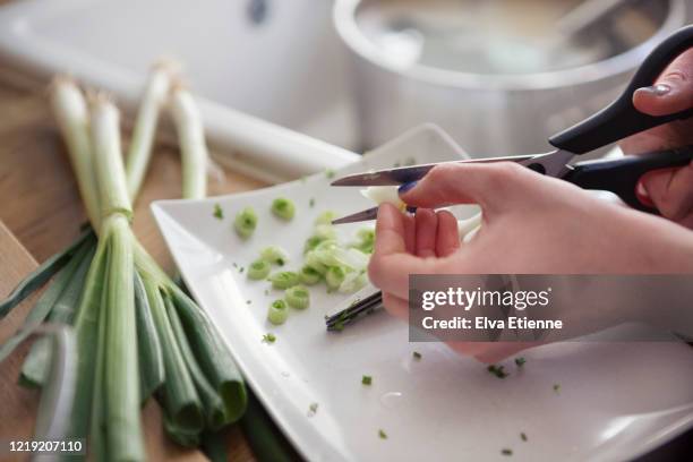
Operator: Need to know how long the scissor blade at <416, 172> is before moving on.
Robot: 89 millimetres.
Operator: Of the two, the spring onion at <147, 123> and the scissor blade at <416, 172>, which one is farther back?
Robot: The spring onion.
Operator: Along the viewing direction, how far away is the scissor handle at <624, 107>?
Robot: 460 millimetres.
